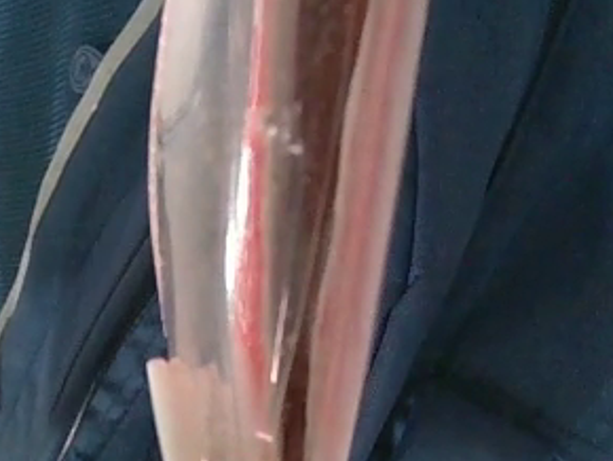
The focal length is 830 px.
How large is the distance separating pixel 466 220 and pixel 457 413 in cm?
5.5

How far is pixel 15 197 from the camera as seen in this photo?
280 millimetres

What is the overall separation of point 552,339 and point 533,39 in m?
0.078

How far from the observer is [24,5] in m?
0.265

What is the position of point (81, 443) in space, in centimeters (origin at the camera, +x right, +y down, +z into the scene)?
(-6.9, 6.5, 24.6)

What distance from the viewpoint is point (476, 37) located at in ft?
0.683

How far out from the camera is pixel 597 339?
0.226m

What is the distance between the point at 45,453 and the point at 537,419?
0.149 meters

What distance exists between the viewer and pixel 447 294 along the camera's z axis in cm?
22.0

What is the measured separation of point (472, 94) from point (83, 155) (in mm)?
104

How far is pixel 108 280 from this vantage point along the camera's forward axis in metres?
0.229

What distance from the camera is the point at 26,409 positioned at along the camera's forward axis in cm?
25.9

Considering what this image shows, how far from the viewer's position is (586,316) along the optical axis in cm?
22.7

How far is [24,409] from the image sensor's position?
0.853 feet

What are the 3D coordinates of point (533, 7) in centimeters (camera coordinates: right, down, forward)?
(5.5, -5.3, 21.4)

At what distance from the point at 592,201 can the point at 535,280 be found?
2.5 centimetres

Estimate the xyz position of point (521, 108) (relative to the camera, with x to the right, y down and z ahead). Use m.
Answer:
(0.053, -0.030, 0.218)

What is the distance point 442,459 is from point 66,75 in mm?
159
